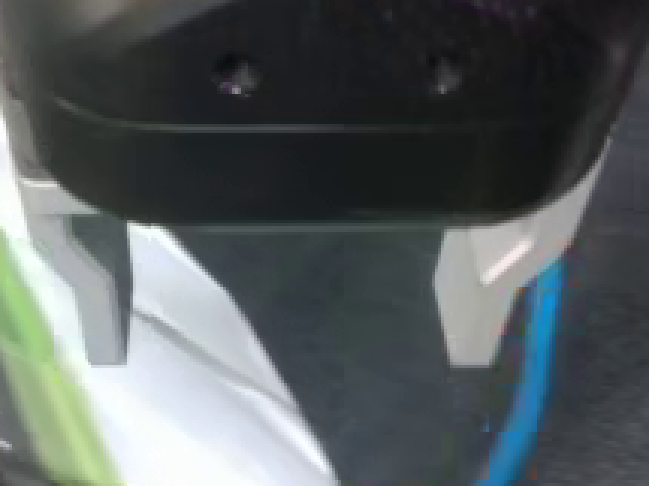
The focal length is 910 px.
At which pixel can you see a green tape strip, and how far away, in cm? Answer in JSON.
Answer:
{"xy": [10, 339], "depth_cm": 44.7}

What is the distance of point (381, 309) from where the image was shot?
2.625ft

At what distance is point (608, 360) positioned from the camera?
643 millimetres

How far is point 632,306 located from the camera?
25.60 inches

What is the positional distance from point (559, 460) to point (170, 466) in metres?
0.283

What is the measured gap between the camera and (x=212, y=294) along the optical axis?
859mm

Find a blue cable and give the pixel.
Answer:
[505, 445]

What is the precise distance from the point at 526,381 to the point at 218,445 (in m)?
0.233

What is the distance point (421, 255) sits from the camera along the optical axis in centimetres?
80.5

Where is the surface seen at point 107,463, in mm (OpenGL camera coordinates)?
(-105, -107, -431)

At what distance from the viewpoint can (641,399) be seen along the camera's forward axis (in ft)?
2.042

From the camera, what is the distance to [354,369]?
0.783m

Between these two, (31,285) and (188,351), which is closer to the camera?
(31,285)

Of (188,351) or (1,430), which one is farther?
(188,351)

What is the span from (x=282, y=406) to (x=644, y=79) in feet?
1.223

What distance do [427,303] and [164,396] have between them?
0.287 metres

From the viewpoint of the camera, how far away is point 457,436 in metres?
0.682

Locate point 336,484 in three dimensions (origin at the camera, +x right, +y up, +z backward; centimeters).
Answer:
(1.0, -18.9, -71.5)
